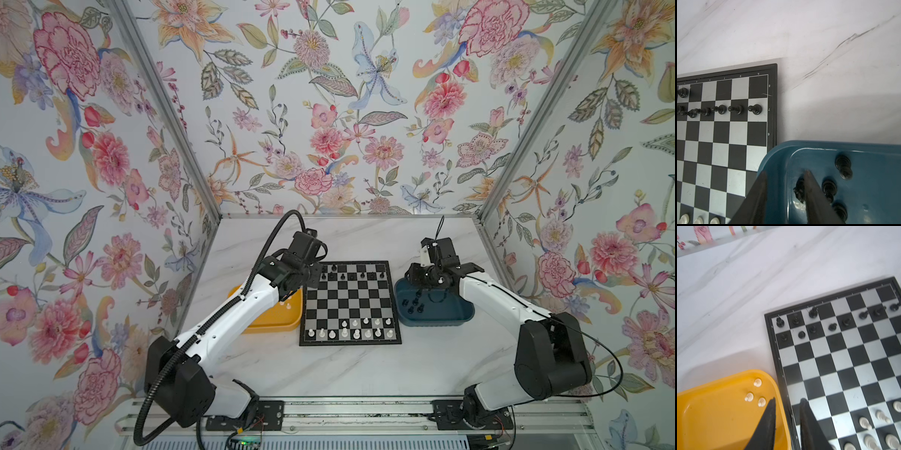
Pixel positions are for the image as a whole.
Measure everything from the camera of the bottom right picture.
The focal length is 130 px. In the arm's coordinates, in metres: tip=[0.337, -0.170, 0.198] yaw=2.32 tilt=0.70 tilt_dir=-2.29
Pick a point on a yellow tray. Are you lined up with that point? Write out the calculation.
Yellow tray: at (698, 416)
Spot straight below the gripper: (794, 381)
Offset right in the picture ~ -0.216 m
Offset up in the picture ~ -0.072 m
Picture right, in the arm's axes = (cos(yaw), sin(yaw)) = (cos(2.32), sin(2.32)) = (-0.681, 0.732)
Picture up, in the arm's axes = (-sin(yaw), cos(yaw)) = (-0.732, -0.681)
Move = offset right * picture right + offset up * picture up = -0.216 * (-0.681, 0.732) + (-0.072) * (-0.732, -0.681) = (0.200, -0.109) m
Target = tip + move = (0.337, -0.170) + (0.200, -0.109) = (0.537, -0.279) m
Distance to move = sqrt(0.200**2 + (-0.109)**2) = 0.228 m
Lined up (within 0.02 m)? 0.228 >= 0.02, so no
